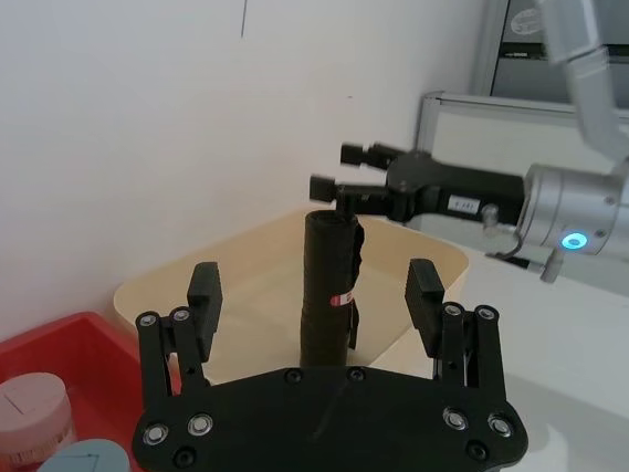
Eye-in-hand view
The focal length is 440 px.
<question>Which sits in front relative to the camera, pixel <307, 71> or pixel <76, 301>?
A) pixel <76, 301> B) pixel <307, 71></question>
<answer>A</answer>
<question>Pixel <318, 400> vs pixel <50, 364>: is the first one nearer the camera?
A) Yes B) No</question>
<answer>A</answer>
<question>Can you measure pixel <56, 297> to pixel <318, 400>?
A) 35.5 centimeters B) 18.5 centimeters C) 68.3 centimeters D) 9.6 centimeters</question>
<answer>A</answer>
